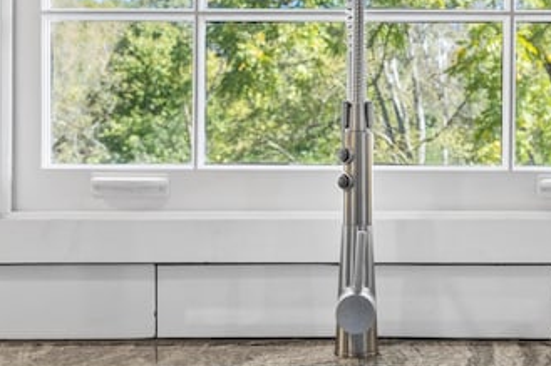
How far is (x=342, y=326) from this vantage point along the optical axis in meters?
1.09

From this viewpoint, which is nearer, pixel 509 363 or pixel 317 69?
pixel 509 363

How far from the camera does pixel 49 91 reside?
1.33 meters

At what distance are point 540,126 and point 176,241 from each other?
554 millimetres

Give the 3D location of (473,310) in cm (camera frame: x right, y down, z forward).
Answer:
(27, 18, 121)

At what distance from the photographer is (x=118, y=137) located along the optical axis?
134 cm

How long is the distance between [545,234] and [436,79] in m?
0.28

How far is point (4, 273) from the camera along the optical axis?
4.13 feet

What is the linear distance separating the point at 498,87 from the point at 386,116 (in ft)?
0.56

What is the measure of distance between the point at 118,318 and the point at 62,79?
1.20ft

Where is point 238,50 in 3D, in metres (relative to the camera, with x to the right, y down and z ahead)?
(-0.05, -0.20, 1.32)

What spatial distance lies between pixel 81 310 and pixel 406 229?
464 millimetres

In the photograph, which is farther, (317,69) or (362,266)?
(317,69)

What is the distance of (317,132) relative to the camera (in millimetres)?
1313

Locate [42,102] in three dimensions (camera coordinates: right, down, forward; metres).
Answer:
(-0.34, -0.12, 1.32)

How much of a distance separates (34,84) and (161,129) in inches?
7.6

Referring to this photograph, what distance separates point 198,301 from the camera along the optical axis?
124 centimetres

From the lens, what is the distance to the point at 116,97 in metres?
1.34

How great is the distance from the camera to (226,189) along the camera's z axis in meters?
1.30

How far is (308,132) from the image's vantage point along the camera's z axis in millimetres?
1314
